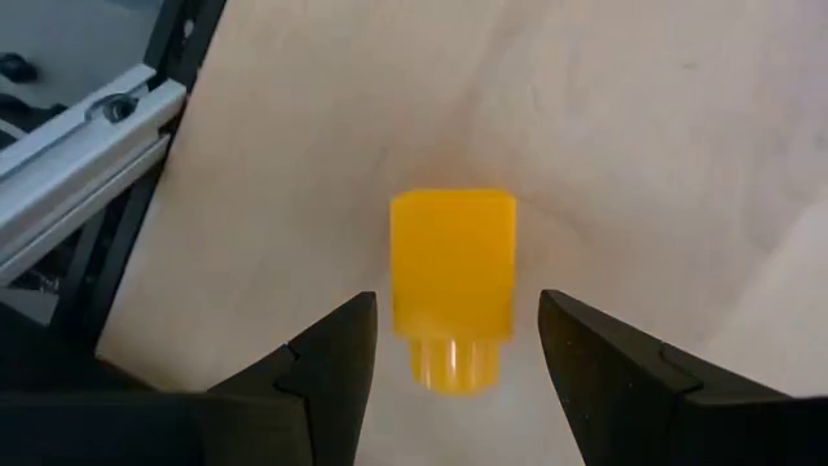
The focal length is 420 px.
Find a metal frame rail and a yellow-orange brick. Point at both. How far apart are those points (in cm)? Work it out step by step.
Metal frame rail: pixel (78, 155), depth ≈ 12.0 cm
Yellow-orange brick: pixel (453, 300), depth ≈ 10.4 cm
Gap in the image plane ≈ 11.4 cm
Depth gap = 12.0 − 10.4 = 1.6 cm
Straight-line distance = √(gap in the image plane² + depth gap²) = √(11.4² + 1.6²) = 11.5 cm
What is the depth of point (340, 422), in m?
0.07
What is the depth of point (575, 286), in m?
0.13
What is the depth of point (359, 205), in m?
0.14
